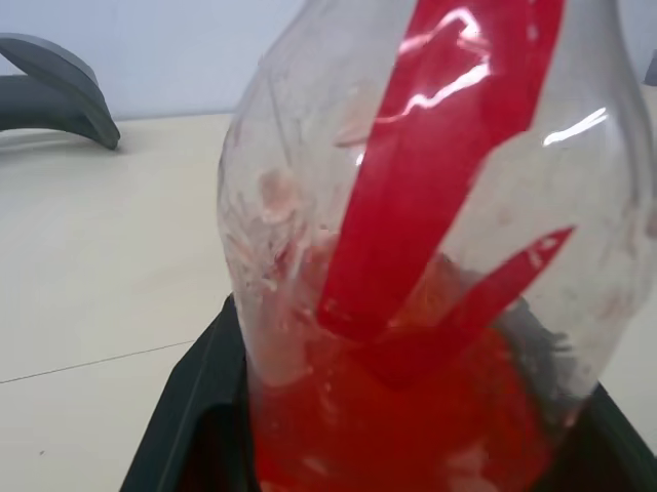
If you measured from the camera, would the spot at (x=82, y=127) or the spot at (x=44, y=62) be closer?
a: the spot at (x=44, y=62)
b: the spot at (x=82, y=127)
a: the spot at (x=44, y=62)
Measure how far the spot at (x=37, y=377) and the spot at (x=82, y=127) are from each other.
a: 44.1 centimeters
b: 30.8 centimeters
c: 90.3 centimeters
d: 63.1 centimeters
b: 30.8 centimeters
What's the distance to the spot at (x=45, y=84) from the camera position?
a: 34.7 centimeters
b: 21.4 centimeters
a: 34.7 centimeters
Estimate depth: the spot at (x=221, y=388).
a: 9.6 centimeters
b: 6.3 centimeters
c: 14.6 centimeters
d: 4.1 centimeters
b: 6.3 centimeters
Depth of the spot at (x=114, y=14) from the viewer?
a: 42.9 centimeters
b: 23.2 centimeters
a: 42.9 centimeters
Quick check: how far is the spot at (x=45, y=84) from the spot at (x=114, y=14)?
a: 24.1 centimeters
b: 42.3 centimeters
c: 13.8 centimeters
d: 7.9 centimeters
c: 13.8 centimeters
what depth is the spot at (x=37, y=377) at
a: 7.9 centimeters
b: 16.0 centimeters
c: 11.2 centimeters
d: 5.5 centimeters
b: 16.0 centimeters
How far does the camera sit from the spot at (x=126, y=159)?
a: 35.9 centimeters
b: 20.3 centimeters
a: 35.9 centimeters
